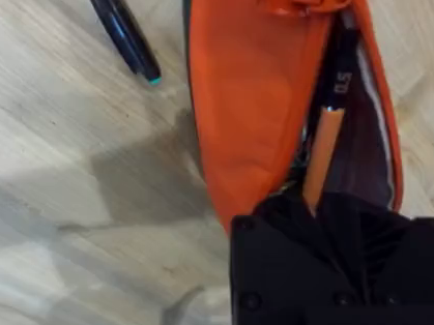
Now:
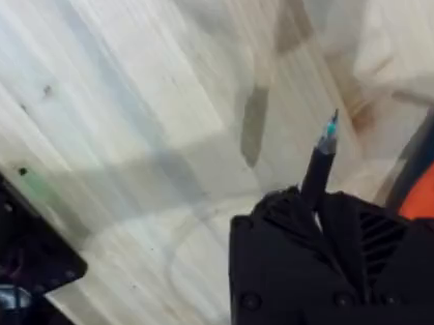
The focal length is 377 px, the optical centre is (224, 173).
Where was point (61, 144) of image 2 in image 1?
out of view
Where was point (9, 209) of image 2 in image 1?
out of view
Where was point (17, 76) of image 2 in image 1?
out of view
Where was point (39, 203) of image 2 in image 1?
out of view
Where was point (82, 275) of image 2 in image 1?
out of view
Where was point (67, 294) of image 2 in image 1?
out of view
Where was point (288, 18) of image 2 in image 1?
out of view
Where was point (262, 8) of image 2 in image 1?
out of view
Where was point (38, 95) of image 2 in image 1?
out of view
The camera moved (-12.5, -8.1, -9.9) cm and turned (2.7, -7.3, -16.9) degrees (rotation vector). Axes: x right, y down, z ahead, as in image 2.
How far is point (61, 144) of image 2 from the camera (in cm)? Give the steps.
Match in image 1: out of view, so can't triangulate
Depth ≈ 31.7 cm
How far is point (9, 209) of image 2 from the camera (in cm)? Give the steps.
Match in image 1: out of view, so can't triangulate
Depth ≈ 33.2 cm
